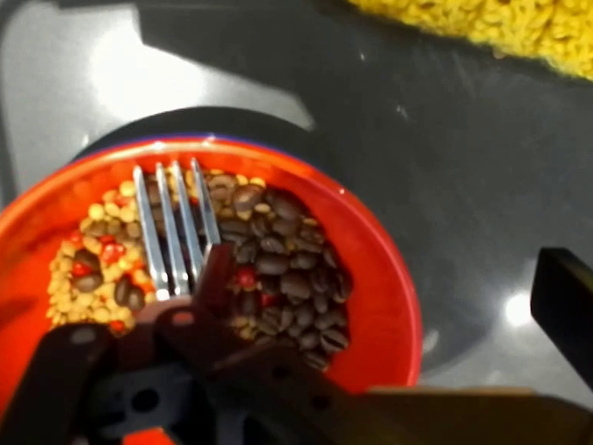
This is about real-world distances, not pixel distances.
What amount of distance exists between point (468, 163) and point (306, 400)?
15.5cm

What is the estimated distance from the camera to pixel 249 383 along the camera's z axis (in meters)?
0.089

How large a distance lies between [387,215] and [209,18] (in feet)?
0.321

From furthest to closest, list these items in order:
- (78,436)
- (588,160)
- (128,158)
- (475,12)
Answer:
(588,160) → (475,12) → (128,158) → (78,436)

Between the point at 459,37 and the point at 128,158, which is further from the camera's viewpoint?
the point at 459,37

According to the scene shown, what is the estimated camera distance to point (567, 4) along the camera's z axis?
0.573 feet

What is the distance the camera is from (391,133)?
209 millimetres

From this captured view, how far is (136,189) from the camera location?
7.09 inches

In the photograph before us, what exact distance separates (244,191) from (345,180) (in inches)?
1.72

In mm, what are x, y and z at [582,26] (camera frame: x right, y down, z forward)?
(91, -62, 178)

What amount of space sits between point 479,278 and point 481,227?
22 mm

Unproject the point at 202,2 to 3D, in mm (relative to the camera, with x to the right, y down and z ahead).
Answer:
(-32, -74, 187)

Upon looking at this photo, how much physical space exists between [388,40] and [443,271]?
94mm

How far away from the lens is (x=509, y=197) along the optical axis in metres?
0.223

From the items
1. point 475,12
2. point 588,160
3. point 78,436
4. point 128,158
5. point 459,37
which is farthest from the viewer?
point 588,160

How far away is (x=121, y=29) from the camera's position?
0.610 ft

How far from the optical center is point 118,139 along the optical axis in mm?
196

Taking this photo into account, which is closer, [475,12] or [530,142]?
[475,12]

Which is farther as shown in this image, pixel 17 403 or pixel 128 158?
pixel 128 158

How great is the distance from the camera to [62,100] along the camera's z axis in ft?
0.623

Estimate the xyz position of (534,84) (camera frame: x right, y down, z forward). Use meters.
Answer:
(0.089, -0.052, 0.211)

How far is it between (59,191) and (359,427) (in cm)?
11.3

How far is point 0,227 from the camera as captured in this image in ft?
0.477
